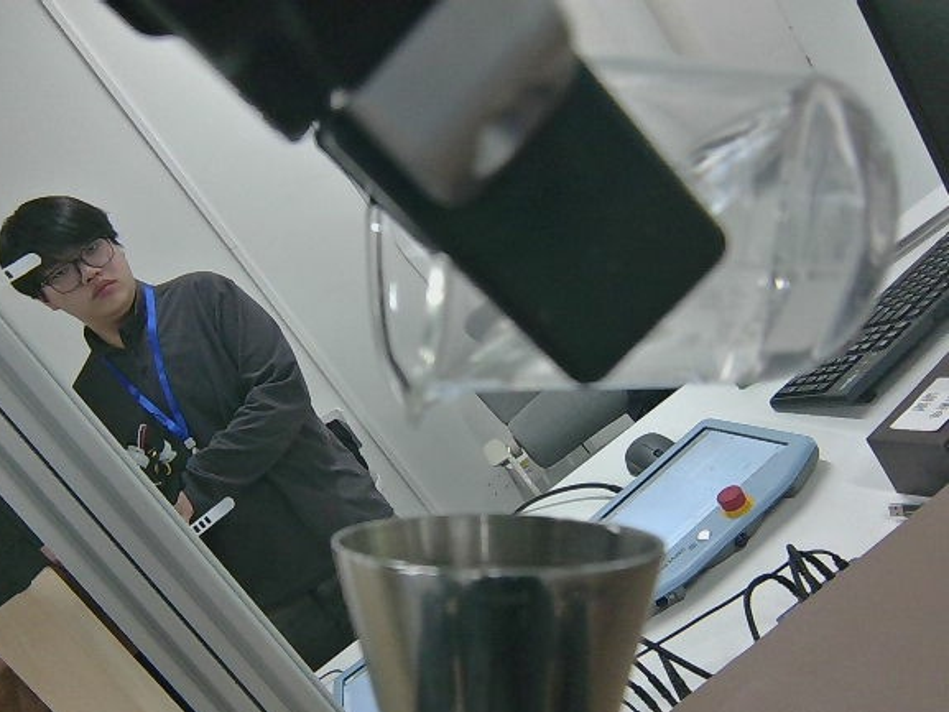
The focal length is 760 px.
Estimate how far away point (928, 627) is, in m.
0.47
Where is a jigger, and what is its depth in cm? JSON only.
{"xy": [497, 624], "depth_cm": 19.8}
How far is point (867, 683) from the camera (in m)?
0.47
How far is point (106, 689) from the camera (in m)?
1.08
